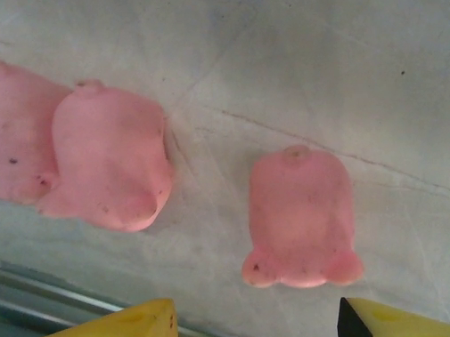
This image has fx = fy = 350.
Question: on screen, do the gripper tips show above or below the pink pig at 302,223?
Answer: below

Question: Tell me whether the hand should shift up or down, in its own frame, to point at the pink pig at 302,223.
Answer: up

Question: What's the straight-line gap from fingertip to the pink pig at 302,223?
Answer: 2.7 cm

